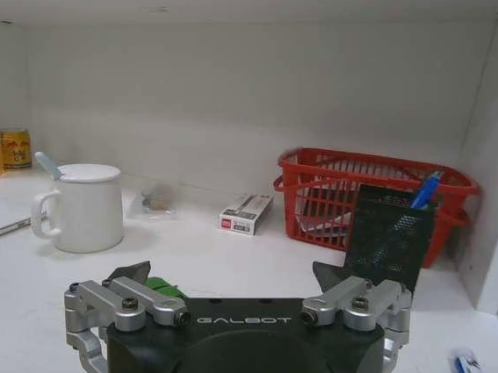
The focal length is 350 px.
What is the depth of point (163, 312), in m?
0.116
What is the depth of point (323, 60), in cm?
58.7
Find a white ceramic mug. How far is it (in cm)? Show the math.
Location: (85, 215)
Endpoints: (32, 208), (121, 208)
Size in pixels = 121 - 32 = 89 px
Actual size ≈ 10.6 cm
Depth = focal length × actual size / size in pixels = 350 × 10.6 / 89 = 41.7 cm
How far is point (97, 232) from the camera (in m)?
0.430
